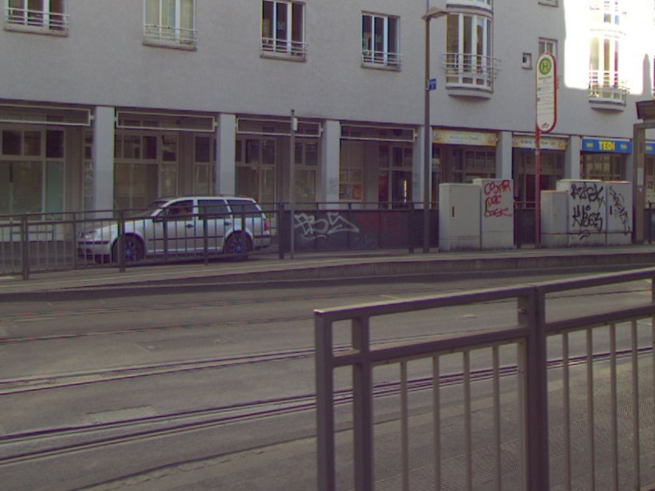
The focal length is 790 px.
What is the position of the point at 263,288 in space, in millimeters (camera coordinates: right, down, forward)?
(-923, 574, 11408)

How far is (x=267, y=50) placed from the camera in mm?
21328

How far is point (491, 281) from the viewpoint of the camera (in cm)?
1221

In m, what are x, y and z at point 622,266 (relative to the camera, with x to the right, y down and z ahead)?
(5.37, 0.35, 14.59)

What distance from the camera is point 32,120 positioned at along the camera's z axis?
21.2 meters

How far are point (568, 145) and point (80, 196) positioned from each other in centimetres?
1667

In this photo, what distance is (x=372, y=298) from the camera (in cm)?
1058

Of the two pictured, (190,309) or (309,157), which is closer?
(190,309)

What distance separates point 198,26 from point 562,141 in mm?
14183

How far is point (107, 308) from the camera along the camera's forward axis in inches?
385

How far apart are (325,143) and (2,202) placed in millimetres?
8936

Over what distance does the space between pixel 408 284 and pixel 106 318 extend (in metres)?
4.71

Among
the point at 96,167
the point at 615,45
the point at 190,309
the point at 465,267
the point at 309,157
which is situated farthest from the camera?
the point at 615,45

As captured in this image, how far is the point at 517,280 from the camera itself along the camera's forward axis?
12398 millimetres

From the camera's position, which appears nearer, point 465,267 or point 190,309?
point 190,309

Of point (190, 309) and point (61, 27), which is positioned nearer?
point (190, 309)

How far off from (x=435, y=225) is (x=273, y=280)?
16.0 feet

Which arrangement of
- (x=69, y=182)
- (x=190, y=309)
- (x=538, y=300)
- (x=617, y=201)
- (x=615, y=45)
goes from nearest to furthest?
1. (x=190, y=309)
2. (x=538, y=300)
3. (x=617, y=201)
4. (x=69, y=182)
5. (x=615, y=45)

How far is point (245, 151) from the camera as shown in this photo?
25498 mm

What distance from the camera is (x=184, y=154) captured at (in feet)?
76.7

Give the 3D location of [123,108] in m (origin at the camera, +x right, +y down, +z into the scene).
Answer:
(-5.86, -3.79, 22.45)

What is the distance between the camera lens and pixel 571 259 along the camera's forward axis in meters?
14.7

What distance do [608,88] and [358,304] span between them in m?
21.6
